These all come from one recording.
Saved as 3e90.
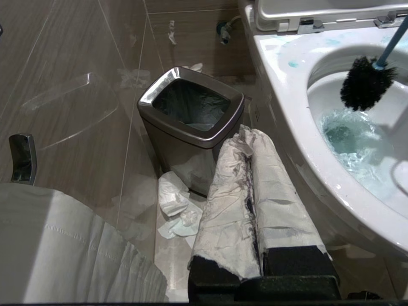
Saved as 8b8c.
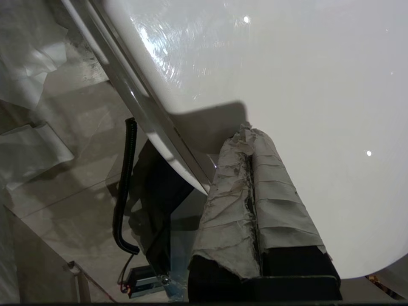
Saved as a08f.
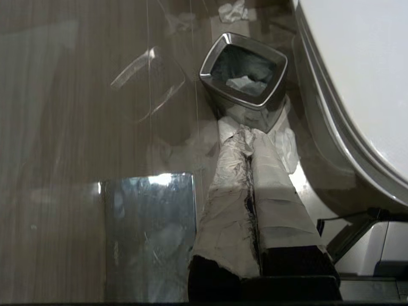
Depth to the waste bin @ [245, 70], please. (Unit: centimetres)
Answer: 89
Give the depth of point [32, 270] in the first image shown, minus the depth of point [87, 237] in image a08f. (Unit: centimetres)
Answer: -14
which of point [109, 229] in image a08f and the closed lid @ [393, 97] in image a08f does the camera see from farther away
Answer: closed lid @ [393, 97] in image a08f
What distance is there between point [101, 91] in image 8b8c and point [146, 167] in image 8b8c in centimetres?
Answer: 21
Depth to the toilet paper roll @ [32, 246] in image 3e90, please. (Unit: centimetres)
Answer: 17
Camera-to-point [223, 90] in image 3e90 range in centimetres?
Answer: 69
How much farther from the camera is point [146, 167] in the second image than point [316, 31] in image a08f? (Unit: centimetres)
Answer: 11
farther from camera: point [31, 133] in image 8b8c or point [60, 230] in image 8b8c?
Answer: point [60, 230] in image 8b8c
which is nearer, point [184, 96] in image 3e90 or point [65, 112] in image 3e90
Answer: point [65, 112] in image 3e90
